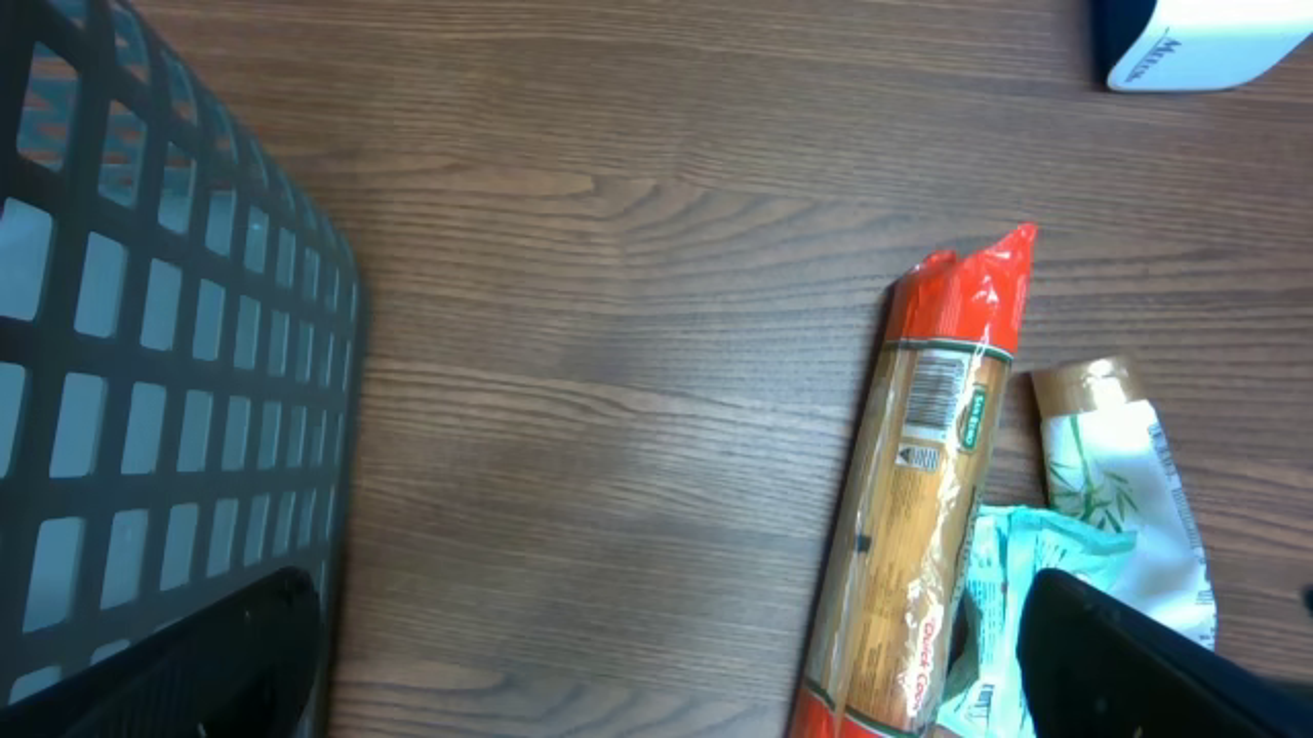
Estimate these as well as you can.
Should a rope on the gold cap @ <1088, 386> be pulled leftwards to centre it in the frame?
Yes.
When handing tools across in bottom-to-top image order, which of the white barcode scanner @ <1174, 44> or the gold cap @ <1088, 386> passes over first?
The gold cap.
